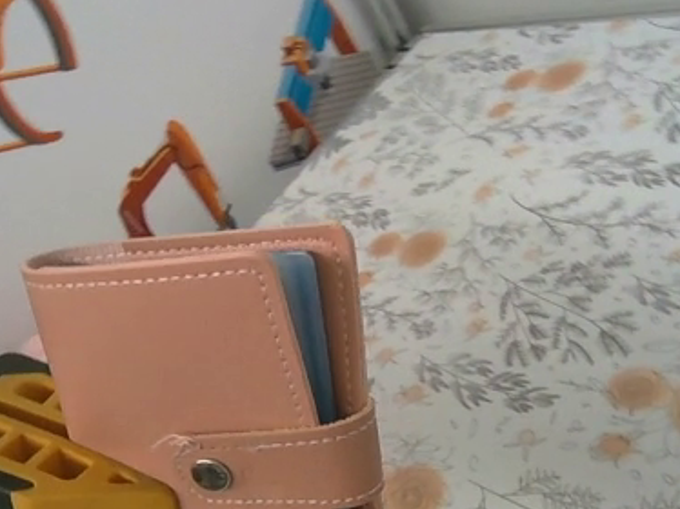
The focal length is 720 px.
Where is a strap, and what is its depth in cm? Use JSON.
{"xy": [299, 466], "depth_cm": 16.6}
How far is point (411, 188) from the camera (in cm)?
62.7
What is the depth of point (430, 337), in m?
0.507
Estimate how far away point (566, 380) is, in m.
0.424
